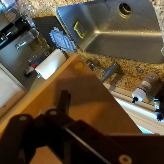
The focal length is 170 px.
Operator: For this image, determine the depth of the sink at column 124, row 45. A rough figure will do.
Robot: Depth: 4 ft.
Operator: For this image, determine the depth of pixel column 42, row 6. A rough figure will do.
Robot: Depth: 4 ft.
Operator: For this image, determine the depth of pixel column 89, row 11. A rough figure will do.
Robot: Depth: 4 ft.
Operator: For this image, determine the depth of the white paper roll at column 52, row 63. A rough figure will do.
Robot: Depth: 5 ft.
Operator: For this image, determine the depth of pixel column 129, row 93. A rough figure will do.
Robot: Depth: 3 ft.
